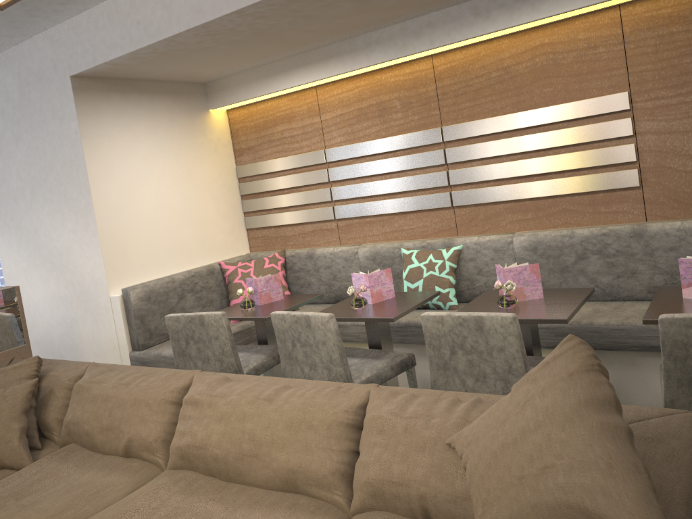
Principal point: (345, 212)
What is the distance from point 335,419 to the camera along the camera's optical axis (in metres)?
1.78

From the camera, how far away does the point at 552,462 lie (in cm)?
117

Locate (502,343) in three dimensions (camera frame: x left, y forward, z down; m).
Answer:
(-0.55, 2.11, 0.46)

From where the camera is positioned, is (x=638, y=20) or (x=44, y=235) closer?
(x=638, y=20)

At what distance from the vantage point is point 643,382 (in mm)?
2839

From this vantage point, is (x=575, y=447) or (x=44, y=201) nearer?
(x=575, y=447)

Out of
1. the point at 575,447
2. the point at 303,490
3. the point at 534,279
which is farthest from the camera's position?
the point at 534,279

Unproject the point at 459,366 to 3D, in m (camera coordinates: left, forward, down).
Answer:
(-0.43, 2.23, 0.58)

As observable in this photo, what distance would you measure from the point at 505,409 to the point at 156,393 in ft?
4.68

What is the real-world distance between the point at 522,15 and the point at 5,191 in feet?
11.9

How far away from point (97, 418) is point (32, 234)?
88.0 inches

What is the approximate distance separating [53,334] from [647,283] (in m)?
3.74

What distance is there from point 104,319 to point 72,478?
1.71 m

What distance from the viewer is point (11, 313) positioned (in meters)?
3.21

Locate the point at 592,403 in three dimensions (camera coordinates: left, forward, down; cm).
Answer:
(-49, 118, 38)

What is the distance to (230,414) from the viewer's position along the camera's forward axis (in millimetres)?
1958

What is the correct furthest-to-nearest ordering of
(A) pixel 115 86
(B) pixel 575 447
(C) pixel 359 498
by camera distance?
(A) pixel 115 86 > (C) pixel 359 498 > (B) pixel 575 447

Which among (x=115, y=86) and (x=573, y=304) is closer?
(x=573, y=304)

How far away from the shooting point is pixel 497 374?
2146 millimetres

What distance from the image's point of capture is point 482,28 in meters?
3.30

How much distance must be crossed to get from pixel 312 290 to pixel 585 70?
7.40 ft

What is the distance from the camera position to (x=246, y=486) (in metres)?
1.90

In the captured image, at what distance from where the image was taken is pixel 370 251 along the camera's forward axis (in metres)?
3.92
